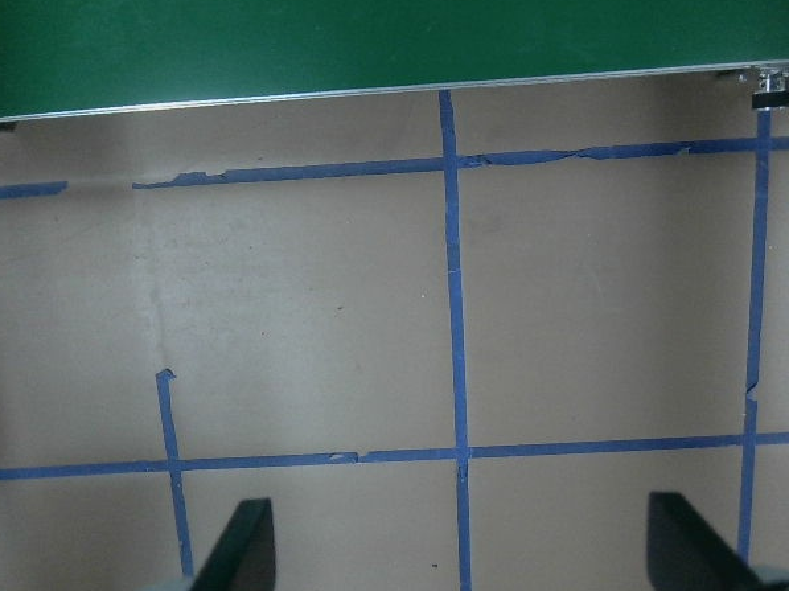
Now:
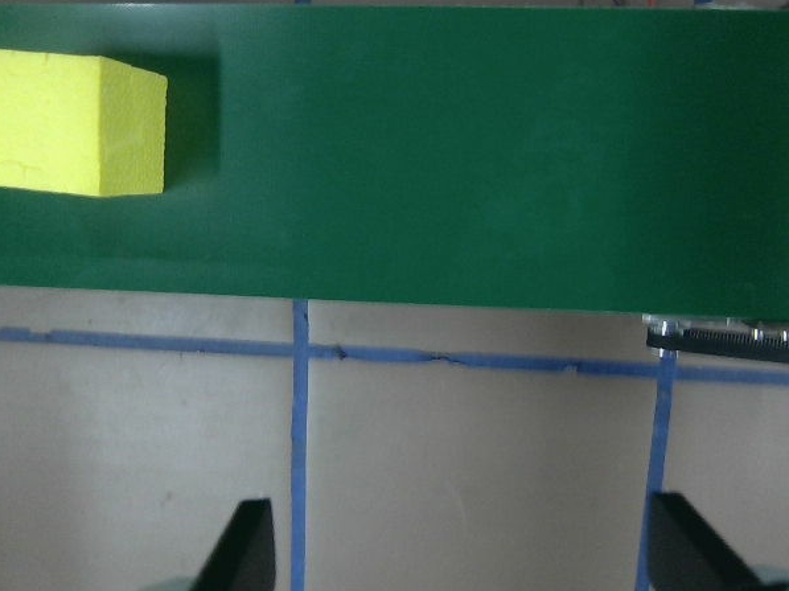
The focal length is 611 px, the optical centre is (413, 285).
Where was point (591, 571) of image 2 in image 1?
[711, 329]
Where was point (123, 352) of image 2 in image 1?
[292, 182]
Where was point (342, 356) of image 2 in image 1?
[487, 163]
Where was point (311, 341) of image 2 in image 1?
[458, 153]
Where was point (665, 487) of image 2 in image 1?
[768, 244]
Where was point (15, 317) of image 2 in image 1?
[191, 162]
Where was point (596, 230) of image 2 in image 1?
out of view
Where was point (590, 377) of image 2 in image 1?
[699, 156]
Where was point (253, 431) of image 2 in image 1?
[411, 241]
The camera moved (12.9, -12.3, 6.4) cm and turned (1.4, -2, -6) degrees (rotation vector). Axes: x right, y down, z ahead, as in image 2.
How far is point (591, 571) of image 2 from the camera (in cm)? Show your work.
In image 1: (711, 329)
Lens distortion: small
With the camera's turn undone = (711, 329) rotated by (-1.4, 2, 6) degrees = (731, 378)
Shift in y = 378 - 571 = -193 px
Pixels from centre = 378 - 285 = 93 px
Depth = (focal length * move down - pixels from centre * move ahead) / shift = (611 * (-12.3) - 93 * 6.4) / (-193) = (-7515.3 - 595.2) / (-193) = -8110.5 / (-193) = 42.0 cm
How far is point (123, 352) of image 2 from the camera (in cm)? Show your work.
In image 1: (292, 182)
Lens distortion: small
With the camera's turn undone = (292, 182) rotated by (-1.4, 2, 6) degrees = (325, 187)
Shift in x = 325 - 123 = 202 px
Pixels from centre = 325 - 413 = -88 px
Depth = (focal length * move right - pixels from centre * move ahead) / shift = (611 * 12.9 - (-88) * 6.4) / 202 = (7881.9 - (-563.2)) / 202 = 8445.1 / 202 = 41.8 cm
